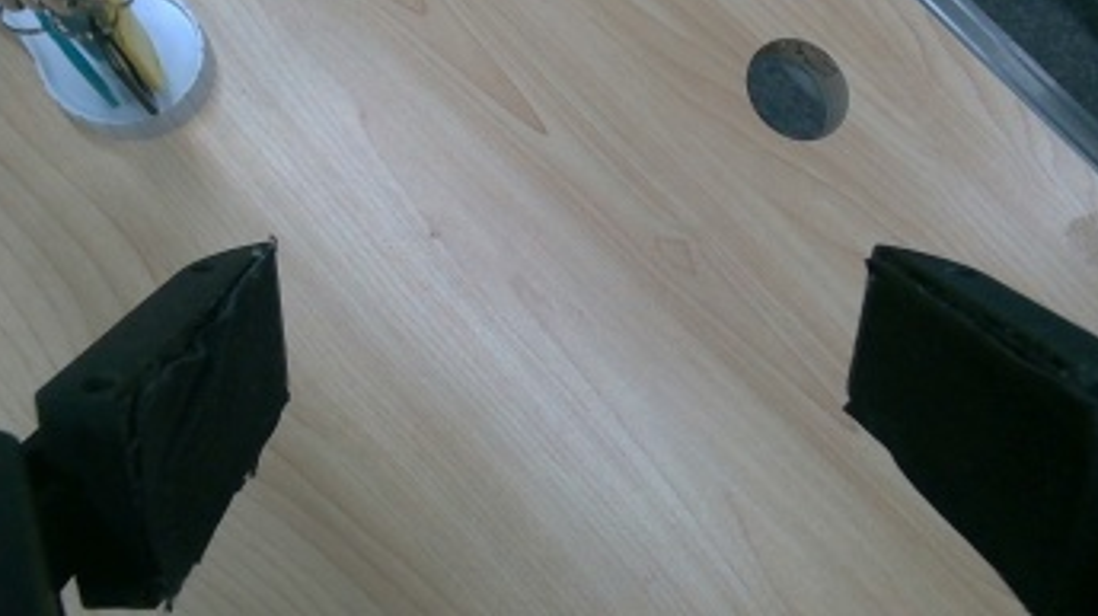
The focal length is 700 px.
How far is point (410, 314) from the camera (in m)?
0.266
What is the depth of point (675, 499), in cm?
26.7
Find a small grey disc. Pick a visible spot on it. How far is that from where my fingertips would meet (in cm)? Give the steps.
Where the fingertips would meet: pixel (561, 273), depth ≈ 11.2 cm
Small grey disc: pixel (796, 87), depth ≈ 31.6 cm
Ahead = object depth − fingertip depth = 31.6 − 11.2 = 20.4 cm
Right of the fingertips ≈ 12.3 cm
Down from the fingertips ≈ -7.2 cm
Total distance = √(ahead² + right² + down²) = √(20.4² + 12.3² + (-7.2)²) = 24.9 cm
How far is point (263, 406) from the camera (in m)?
0.088
